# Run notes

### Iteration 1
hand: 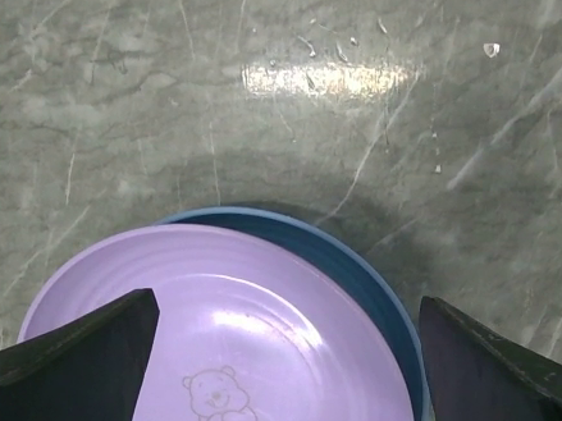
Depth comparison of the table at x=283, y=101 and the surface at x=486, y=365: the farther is the table at x=283, y=101.
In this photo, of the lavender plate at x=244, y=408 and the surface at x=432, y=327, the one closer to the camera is the surface at x=432, y=327.

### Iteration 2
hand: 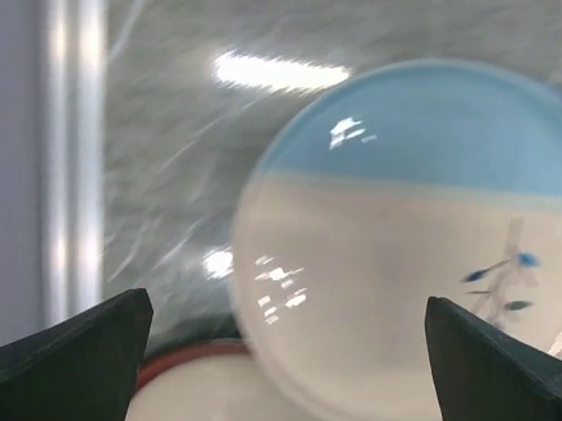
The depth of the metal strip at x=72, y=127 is 0.309 metres.
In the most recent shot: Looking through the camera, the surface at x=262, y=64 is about 0.292 metres away.
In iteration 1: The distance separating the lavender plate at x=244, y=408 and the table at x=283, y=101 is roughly 0.159 metres.
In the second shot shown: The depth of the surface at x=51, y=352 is 0.096 metres.
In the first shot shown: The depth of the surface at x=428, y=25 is 0.236 metres.
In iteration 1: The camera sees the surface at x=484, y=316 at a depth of 0.255 metres.
